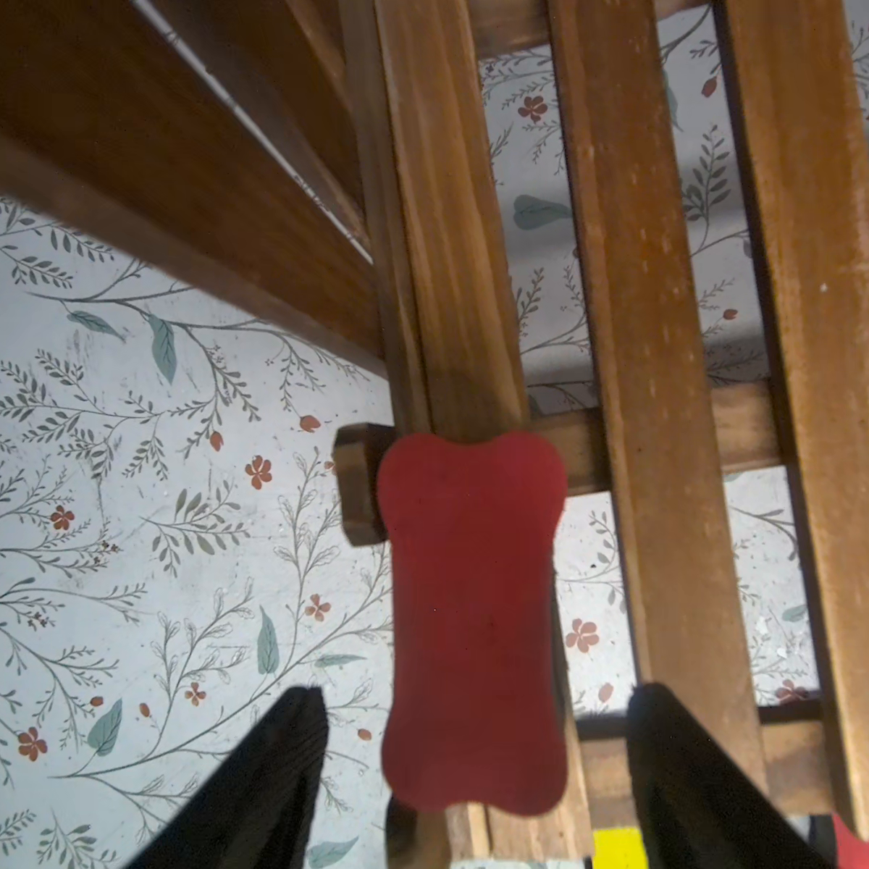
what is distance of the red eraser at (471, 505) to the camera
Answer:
0.095 meters
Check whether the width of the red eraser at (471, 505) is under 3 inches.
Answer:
yes
